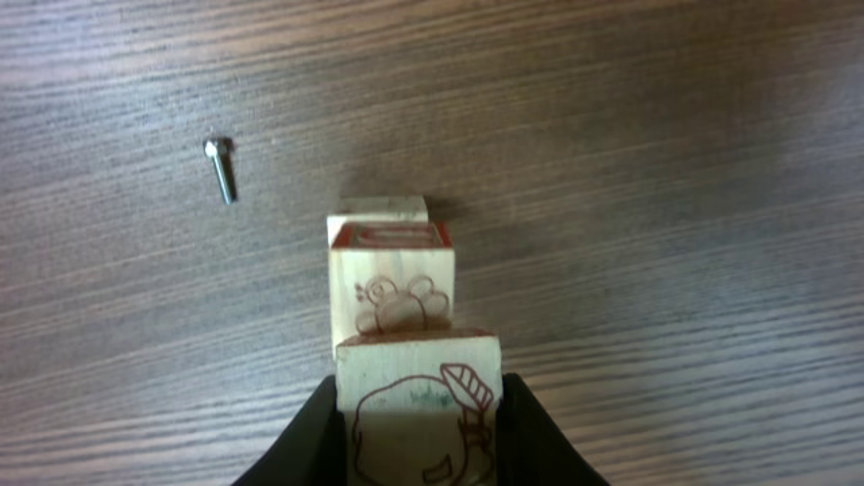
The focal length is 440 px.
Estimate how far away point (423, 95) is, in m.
0.151
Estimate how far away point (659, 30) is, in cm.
15.0
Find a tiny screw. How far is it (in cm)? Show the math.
Pixel: (213, 143)
Edges: (214, 139), (223, 198)
Size in pixels = √((223 − 214)² + (198 − 139)²) = 60 px
Real size ≈ 2.0 cm
Depth = focal length × real size / size in pixels = 440 × 2.0 / 60 = 14.7 cm
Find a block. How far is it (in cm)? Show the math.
Pixel: (419, 378)
Edges: (339, 409), (497, 405)
Size in pixels = √((497 − 339)² + (409 − 405)²) = 158 px
Real size ≈ 2.9 cm
Depth = focal length × real size / size in pixels = 440 × 2.9 / 158 = 8.1 cm
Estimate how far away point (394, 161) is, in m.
0.156
